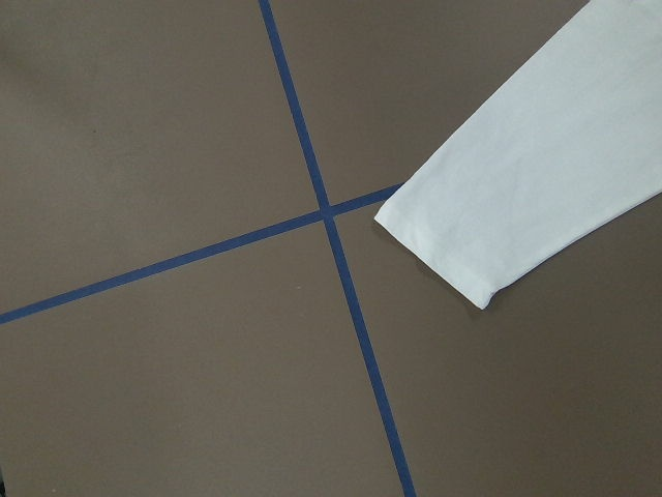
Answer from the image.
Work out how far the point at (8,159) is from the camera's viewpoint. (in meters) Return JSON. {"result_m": 0.514}
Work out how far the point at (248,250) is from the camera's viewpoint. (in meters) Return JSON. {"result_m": 0.463}
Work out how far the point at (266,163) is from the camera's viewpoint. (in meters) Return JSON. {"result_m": 0.467}
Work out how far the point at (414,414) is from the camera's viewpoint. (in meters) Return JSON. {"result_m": 0.426}
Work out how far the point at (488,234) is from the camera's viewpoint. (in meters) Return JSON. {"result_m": 0.428}
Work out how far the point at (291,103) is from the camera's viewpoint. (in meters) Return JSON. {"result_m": 0.468}
